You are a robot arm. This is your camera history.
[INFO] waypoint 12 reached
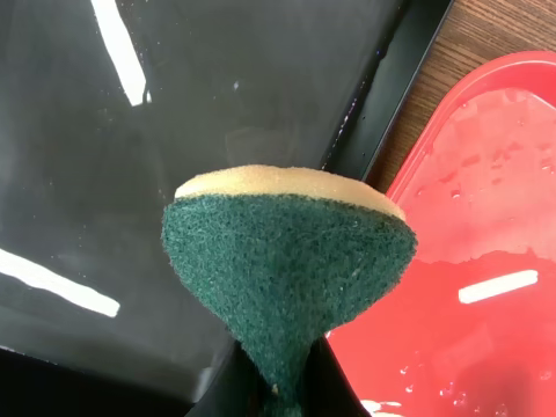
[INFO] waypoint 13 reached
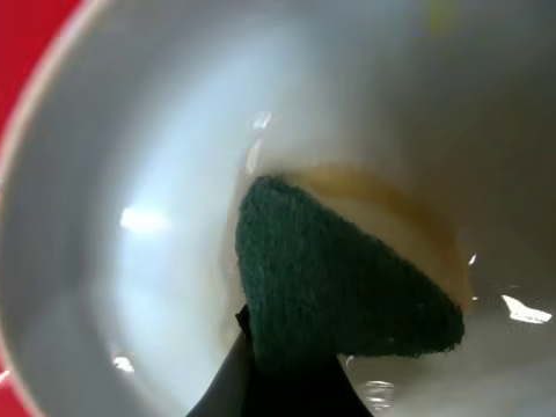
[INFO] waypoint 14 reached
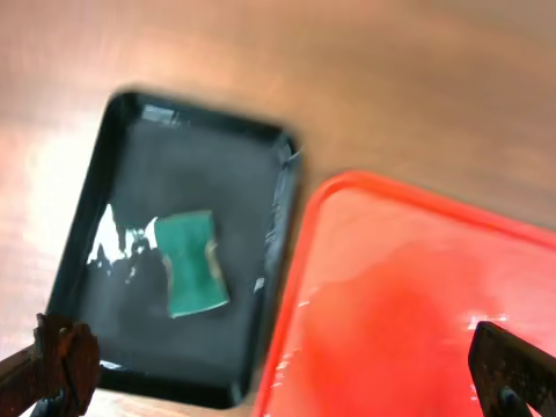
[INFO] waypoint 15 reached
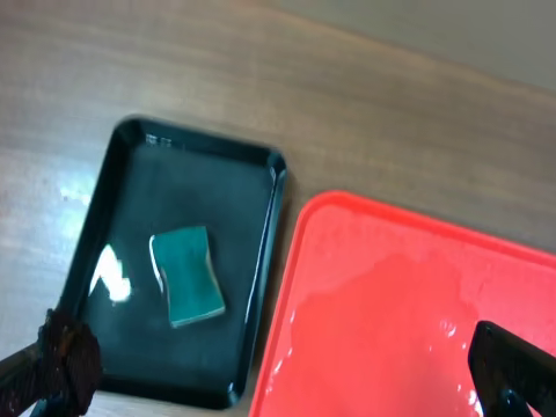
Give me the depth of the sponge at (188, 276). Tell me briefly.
Approximately 371 millimeters.
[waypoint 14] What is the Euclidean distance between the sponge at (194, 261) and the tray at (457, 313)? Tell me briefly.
Best guess: 284 millimeters.
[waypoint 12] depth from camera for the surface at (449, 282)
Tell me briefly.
202 millimeters from the camera.
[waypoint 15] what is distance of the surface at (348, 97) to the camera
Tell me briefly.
Roughly 480 millimeters.
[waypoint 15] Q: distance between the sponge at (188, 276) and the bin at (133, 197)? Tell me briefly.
They're about 113 millimeters apart.
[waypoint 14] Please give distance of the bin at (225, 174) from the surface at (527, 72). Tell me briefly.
Straight line: 392 millimeters.
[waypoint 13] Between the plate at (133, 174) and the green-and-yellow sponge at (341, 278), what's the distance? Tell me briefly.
roughly 52 millimeters
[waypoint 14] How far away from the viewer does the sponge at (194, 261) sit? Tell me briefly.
Roughly 357 millimeters.
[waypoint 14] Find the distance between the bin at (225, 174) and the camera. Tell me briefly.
Maybe 389 millimeters.
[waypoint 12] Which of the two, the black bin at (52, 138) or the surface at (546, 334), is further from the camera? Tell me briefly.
Looks like the surface at (546, 334).
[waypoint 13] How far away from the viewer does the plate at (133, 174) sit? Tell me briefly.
I'd estimate 85 millimeters.
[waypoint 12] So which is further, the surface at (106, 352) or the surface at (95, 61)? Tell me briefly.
That would be the surface at (106, 352).
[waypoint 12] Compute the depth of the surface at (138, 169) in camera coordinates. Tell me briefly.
It's about 175 millimeters away.
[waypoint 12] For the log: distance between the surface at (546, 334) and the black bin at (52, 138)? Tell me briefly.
They're about 282 millimeters apart.
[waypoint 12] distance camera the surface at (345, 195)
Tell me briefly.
That's 75 millimeters.
